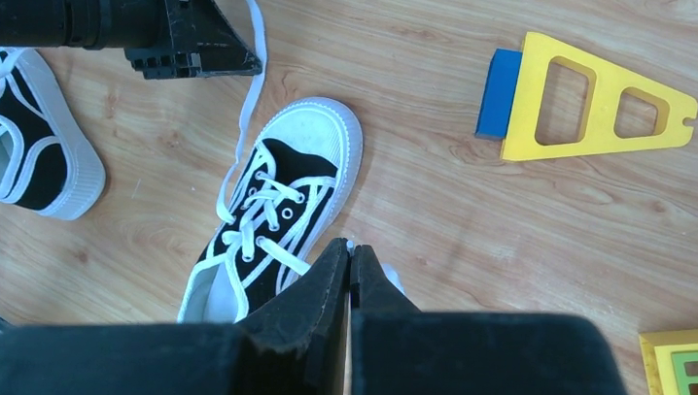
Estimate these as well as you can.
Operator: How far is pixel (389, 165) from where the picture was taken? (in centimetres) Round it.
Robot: 36 centimetres
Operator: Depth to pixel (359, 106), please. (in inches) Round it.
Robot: 15 inches
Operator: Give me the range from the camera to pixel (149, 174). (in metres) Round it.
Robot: 0.44 metres
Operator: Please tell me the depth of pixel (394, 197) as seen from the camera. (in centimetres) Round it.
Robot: 36 centimetres
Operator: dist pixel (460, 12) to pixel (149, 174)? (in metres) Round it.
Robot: 0.34 metres
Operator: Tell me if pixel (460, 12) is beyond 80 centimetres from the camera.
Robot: no
